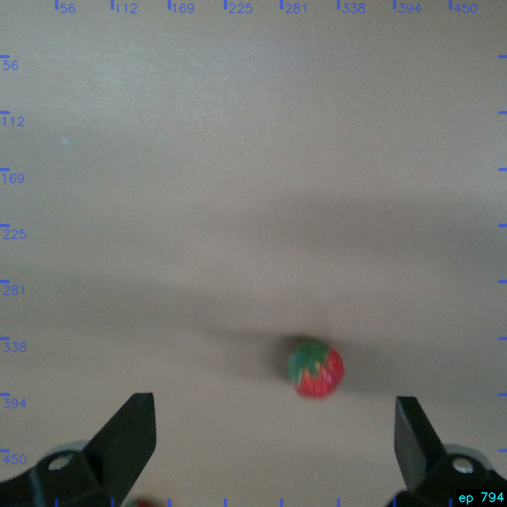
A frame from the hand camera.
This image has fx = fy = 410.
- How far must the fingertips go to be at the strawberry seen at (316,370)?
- Approximately 6.3 centimeters.
